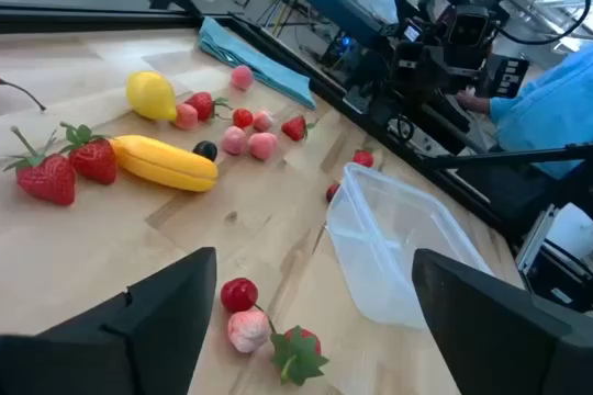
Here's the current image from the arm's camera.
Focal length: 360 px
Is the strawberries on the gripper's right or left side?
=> left
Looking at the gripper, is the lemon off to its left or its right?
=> left
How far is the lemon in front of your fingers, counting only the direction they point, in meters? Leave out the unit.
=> 0.325
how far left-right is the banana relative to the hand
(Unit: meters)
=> left: 0.124
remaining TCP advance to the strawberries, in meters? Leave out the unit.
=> 0.171
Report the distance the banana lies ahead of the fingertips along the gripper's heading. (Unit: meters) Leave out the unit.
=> 0.230
